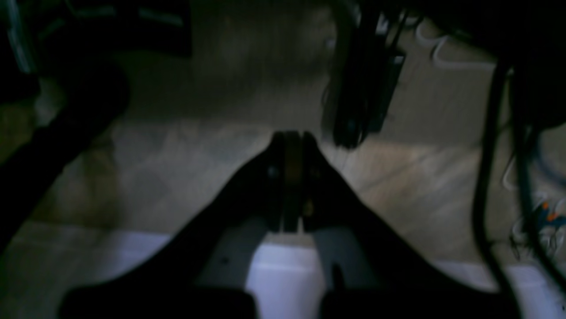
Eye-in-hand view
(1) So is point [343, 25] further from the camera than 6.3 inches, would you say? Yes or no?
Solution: yes
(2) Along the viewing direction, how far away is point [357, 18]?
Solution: 275 millimetres
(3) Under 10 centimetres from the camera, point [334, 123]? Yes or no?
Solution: no
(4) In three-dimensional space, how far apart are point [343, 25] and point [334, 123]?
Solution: 127 millimetres
